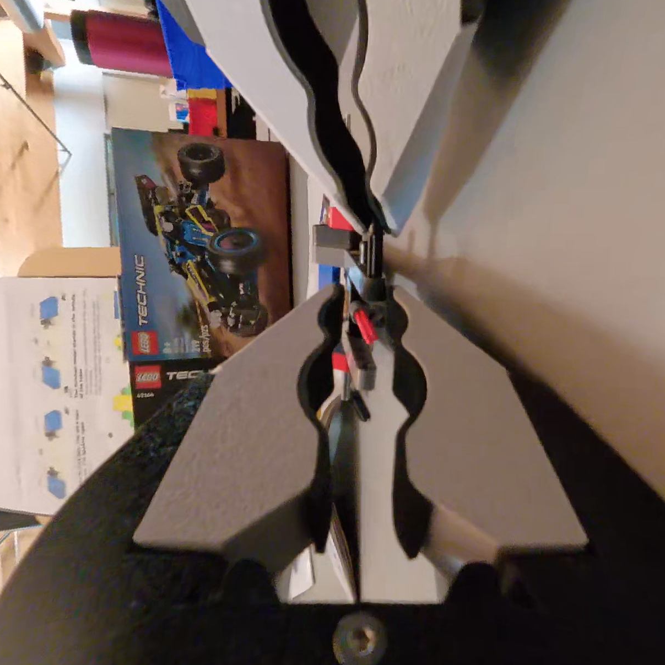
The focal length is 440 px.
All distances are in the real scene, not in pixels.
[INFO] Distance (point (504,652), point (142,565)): 5cm
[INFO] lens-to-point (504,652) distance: 5cm
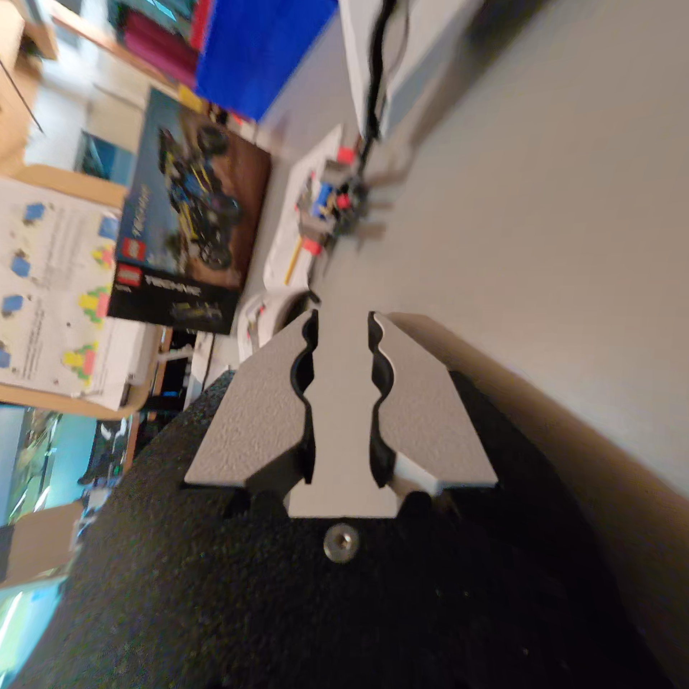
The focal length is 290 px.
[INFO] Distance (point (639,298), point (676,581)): 7cm
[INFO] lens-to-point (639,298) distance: 8cm
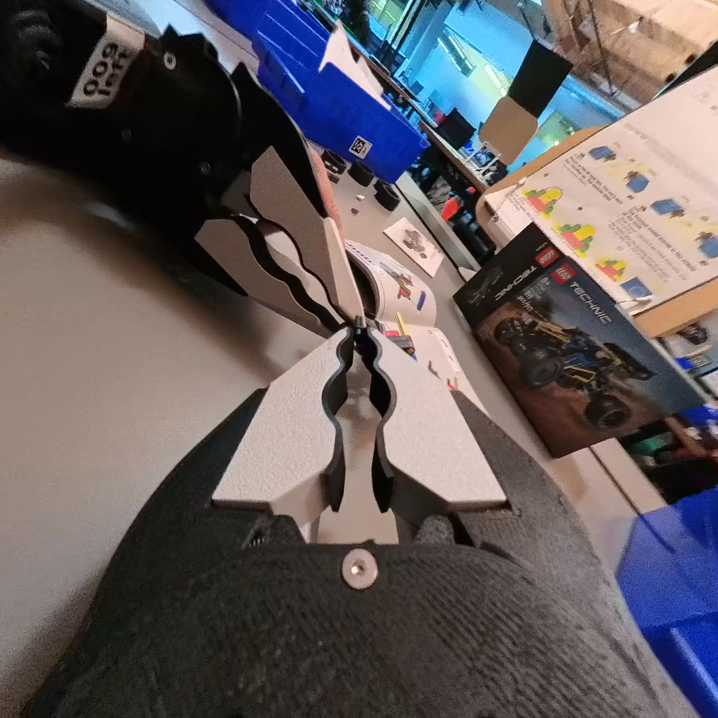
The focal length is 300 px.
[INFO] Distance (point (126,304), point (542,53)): 231cm
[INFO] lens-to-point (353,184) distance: 52cm
